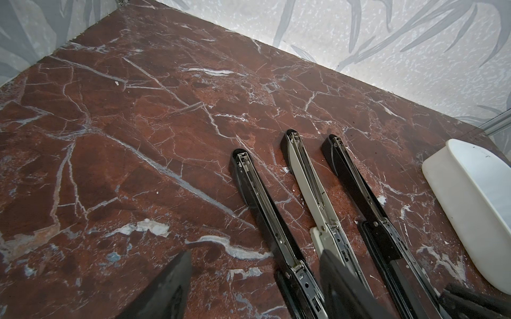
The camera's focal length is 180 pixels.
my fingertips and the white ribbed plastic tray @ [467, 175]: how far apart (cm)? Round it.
40 centimetres.
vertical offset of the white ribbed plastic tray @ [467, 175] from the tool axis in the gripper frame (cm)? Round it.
Down 7 centimetres.
